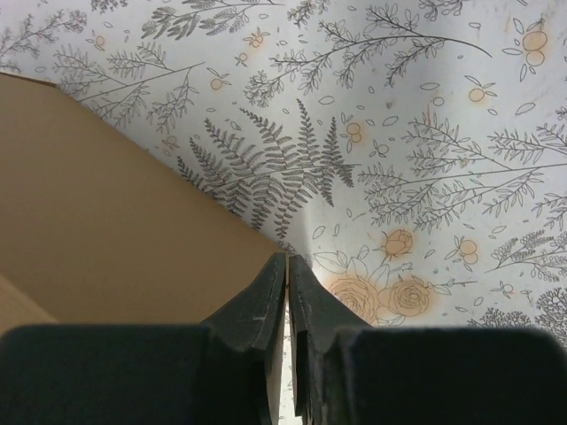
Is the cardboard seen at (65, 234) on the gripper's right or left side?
From what I can see, left.

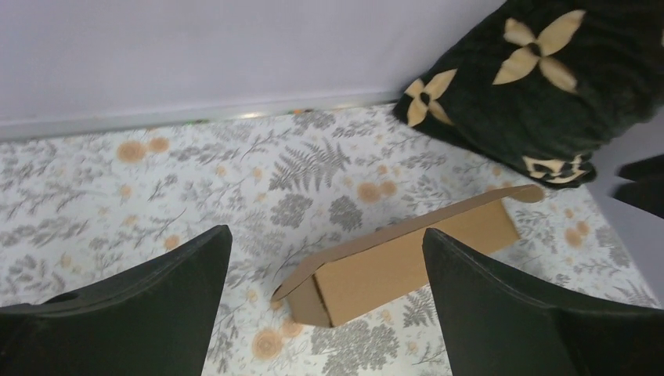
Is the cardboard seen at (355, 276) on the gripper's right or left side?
From what I can see, right.

